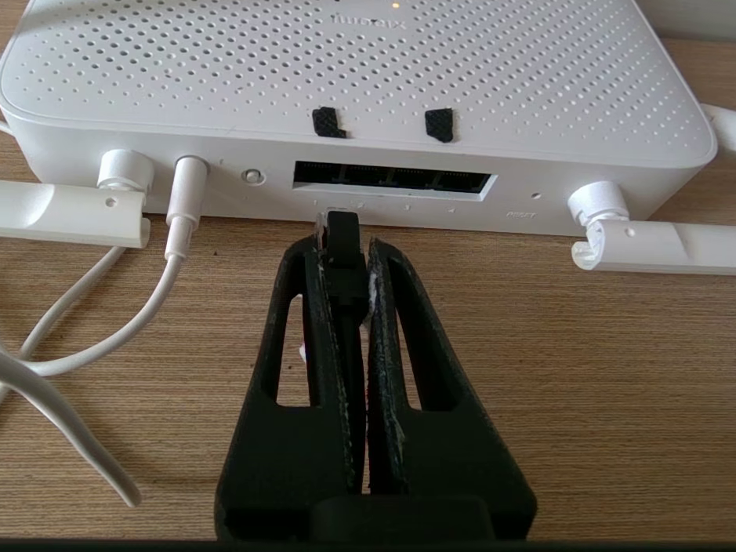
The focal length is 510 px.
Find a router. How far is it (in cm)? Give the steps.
Location: (415, 106)
Opposite edges: (2, 111), (702, 111)
Apparent span = 702 - 2 = 700 px
True span ≈ 19.5 cm
Distance from the camera = focal length * true span / apparent span = 510 * 19.5 / 700 = 14.2 cm
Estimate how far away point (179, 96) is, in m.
0.13
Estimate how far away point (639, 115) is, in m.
0.14
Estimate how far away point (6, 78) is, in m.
0.13
